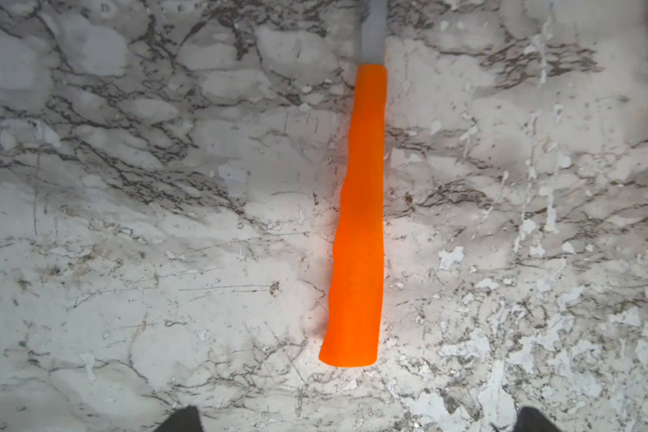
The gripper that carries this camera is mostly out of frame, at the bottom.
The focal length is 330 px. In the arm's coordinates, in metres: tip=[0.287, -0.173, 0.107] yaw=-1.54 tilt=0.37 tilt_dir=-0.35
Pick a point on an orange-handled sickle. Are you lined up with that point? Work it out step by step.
Orange-handled sickle: at (351, 340)
Where the gripper would land: (326, 314)
Offset right in the picture ≈ 0.013 m
Offset up in the picture ≈ -0.011 m
Picture right, in the arm's axes = (cos(yaw), sin(yaw)) = (cos(-1.54), sin(-1.54)) = (0.031, -1.000)
Picture up, in the arm's axes = (-sin(yaw), cos(yaw)) = (1.000, 0.031)
Move = offset right · picture right + offset up · picture up = 0.013 · (0.031, -1.000) + (-0.011) · (1.000, 0.031) = (-0.011, -0.013) m
Goal = tip + move = (0.287, -0.173) + (-0.011, -0.013) = (0.276, -0.186) m
Length of the move = √((-0.011)² + (-0.013)²) = 0.017 m
Lined up (within 0.02 m)? 0.017 < 0.02, so yes
